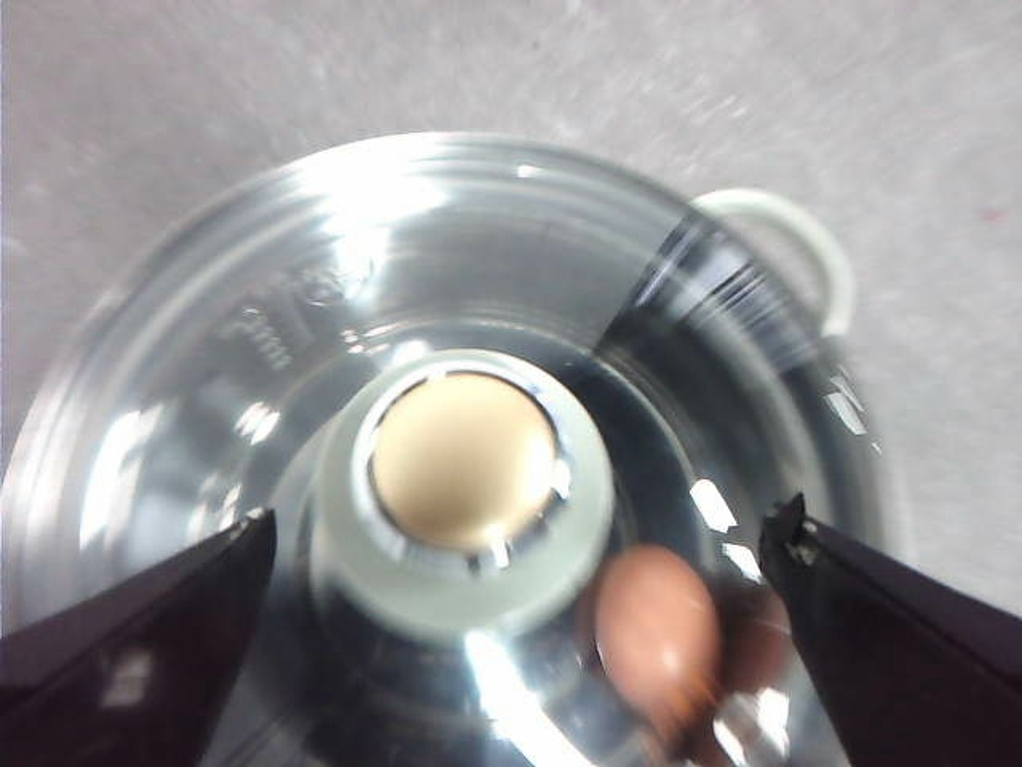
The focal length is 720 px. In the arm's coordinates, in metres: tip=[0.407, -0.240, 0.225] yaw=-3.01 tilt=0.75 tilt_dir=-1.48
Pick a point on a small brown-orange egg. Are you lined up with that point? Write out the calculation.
Small brown-orange egg: at (658, 628)
Spot straight below the gripper: (519, 552)
Error right in the picture ~ 0.050 m
Error up in the picture ~ -0.009 m
Picture right, in the arm's axes = (cos(yaw), sin(yaw)) = (cos(-3.01), sin(-3.01)) = (-0.991, -0.131)
Picture up, in the arm's axes = (-sin(yaw), cos(yaw)) = (0.131, -0.991)
Move = error right * picture right + error up * picture up = 0.050 * (-0.991, -0.131) + (-0.009) * (0.131, -0.991) = (-0.051, 0.002) m
Goal = tip + move = (0.407, -0.240) + (-0.051, 0.002) = (0.356, -0.238) m
Distance to move = sqrt((-0.051)**2 + 0.002**2) = 0.051 m
Lined up (within 0.02 m)? 0.051 >= 0.02, so no
